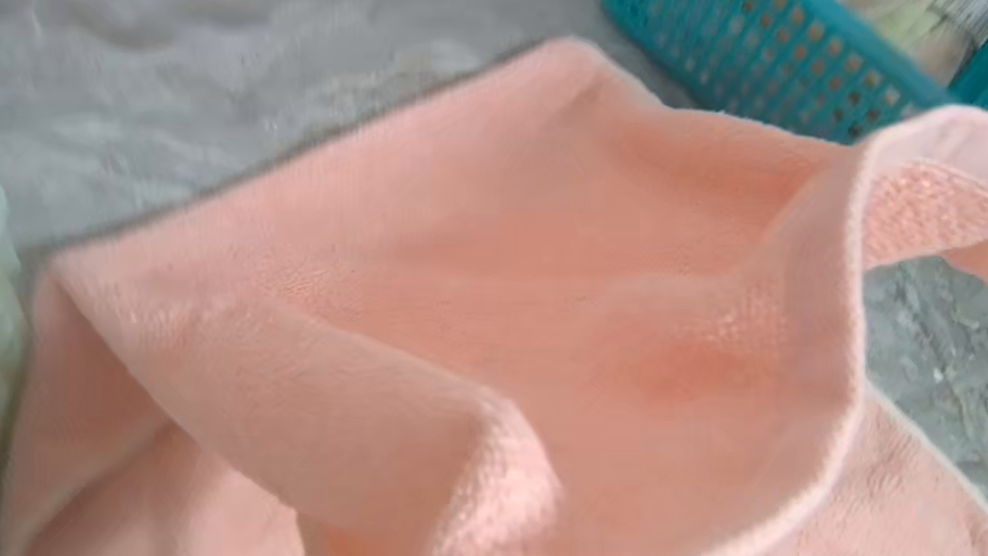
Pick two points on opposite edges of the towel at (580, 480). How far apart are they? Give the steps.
Physical span ≈ 40.5 cm
Opposite edges: (7, 480), (963, 480)
Apparent span = 963 - 7 = 956 px
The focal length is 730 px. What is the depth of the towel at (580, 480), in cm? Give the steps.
Depth = focal length × physical span / apparent span = 730 × 40.5 / 956 = 30.9 cm
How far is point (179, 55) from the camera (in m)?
0.35
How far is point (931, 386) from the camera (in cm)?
36.6
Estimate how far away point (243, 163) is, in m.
0.33
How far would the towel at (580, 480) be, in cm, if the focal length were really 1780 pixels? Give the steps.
Depth = focal length × physical span / apparent span = 1780 × 40.5 / 956 = 75.4 cm
